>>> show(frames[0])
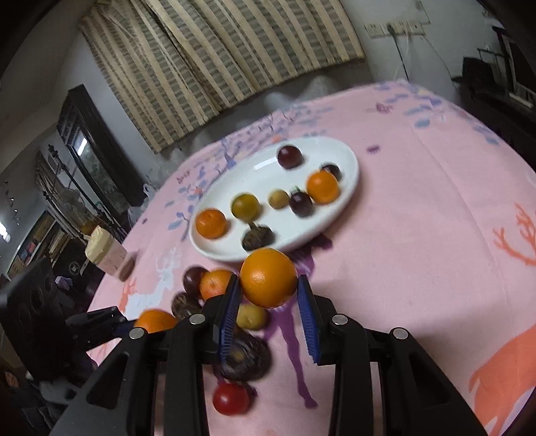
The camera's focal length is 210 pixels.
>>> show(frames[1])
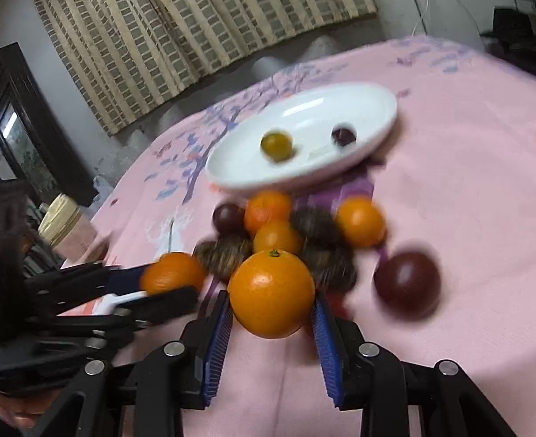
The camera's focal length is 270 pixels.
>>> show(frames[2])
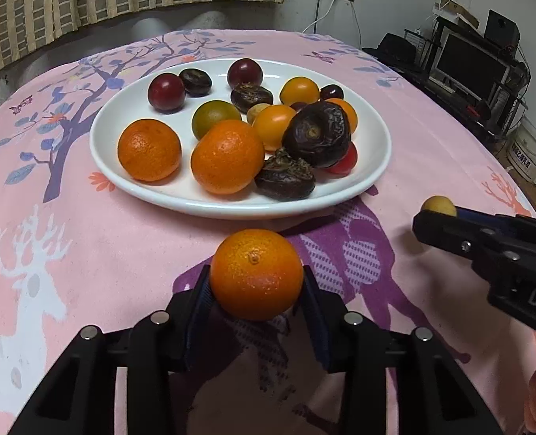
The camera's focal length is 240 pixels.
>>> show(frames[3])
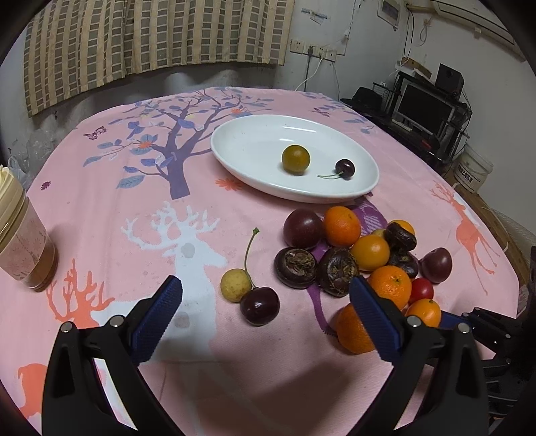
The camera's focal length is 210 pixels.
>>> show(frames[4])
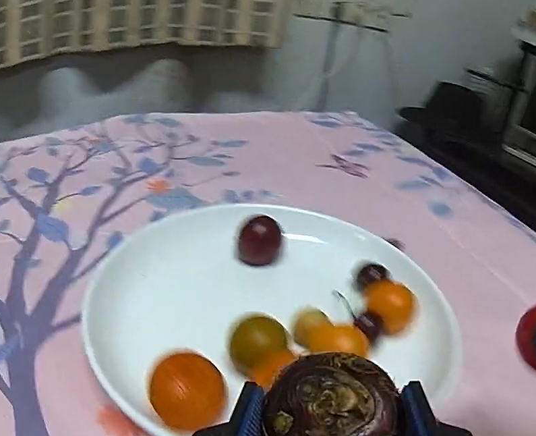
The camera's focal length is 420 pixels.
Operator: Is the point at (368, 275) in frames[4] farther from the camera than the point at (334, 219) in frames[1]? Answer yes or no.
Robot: yes
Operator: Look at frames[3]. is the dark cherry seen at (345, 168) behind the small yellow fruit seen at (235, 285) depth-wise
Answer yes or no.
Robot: yes
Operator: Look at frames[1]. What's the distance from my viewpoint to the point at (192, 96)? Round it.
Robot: 118 centimeters
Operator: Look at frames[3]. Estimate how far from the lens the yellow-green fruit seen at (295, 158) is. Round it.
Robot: 25 centimeters
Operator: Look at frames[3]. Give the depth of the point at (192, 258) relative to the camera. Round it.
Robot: 18 centimeters
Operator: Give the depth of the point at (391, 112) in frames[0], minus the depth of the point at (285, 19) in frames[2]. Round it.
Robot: -50 centimeters
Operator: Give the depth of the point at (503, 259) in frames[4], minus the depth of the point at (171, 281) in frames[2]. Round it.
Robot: 27 centimeters
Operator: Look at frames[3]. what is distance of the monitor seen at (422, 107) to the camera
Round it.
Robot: 97 centimeters
